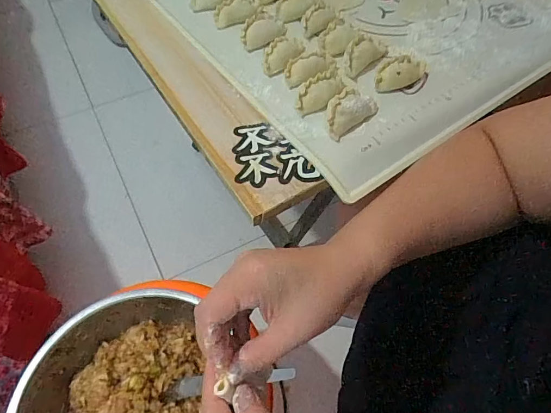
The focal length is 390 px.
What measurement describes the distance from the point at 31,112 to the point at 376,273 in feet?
3.980

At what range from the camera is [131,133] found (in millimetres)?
1112

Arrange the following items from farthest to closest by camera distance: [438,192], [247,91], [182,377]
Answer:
1. [182,377]
2. [247,91]
3. [438,192]

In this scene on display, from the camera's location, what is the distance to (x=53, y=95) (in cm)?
116.2

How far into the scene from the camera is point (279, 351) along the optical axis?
25.4cm

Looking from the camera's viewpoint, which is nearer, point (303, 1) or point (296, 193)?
point (296, 193)

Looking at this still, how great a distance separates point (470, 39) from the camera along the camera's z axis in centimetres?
43.4

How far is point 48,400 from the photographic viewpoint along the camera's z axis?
15.94 inches

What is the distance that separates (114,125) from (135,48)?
0.788m

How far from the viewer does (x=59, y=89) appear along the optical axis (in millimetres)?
1166

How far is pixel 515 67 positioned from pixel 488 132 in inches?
4.92

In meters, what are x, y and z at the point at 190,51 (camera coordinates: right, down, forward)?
(-0.092, -0.167, 0.419)

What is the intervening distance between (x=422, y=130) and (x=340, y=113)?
3.23 inches

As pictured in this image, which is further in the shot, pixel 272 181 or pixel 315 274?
pixel 272 181

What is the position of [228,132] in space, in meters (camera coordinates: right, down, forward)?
(-0.043, -0.068, 0.359)

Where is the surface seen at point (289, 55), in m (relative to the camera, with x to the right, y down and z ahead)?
(0.015, -0.160, 0.410)

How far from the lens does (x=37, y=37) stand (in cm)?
130.3

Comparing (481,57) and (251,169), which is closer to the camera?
(251,169)

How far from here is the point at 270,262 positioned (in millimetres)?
255

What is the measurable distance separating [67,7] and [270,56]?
1.289m

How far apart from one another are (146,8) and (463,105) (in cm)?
37.2

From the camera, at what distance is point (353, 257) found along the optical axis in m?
0.274

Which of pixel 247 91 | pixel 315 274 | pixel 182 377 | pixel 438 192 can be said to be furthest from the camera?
pixel 182 377
